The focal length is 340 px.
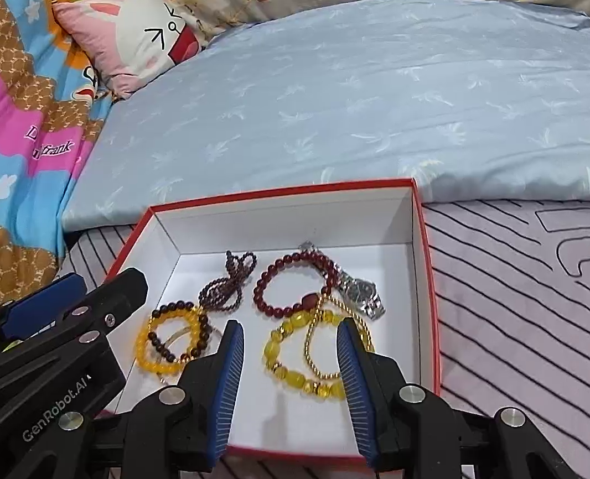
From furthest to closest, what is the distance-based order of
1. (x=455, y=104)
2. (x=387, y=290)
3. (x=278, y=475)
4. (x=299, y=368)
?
(x=455, y=104) > (x=387, y=290) > (x=299, y=368) > (x=278, y=475)

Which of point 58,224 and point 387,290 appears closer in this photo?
point 387,290

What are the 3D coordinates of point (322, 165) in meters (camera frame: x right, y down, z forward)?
(0.027, -0.070, 0.320)

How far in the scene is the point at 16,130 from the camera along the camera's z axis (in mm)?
450

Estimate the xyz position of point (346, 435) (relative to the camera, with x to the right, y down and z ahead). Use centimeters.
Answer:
(3.2, 11.7, 18.0)

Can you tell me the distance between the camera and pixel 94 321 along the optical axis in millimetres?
107

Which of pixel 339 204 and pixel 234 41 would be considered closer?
pixel 339 204

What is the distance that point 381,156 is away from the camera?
1.006 feet

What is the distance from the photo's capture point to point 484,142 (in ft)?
0.954

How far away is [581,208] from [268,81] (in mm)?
486

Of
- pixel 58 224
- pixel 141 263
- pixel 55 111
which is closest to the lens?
pixel 141 263

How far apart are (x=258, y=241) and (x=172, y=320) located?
101mm

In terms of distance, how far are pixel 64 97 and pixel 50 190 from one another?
331 millimetres

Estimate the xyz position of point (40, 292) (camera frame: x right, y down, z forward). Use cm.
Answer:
(-13.1, 2.7, 13.9)

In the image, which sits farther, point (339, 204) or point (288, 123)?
point (288, 123)

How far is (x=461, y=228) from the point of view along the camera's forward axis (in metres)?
0.267

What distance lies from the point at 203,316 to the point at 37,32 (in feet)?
2.583

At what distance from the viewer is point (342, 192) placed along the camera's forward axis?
250 mm

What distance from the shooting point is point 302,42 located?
26.30 inches

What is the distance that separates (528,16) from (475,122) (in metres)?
0.721

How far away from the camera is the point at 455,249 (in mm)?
255

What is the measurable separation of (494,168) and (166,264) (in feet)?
1.030

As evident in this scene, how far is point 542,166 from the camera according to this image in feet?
0.827
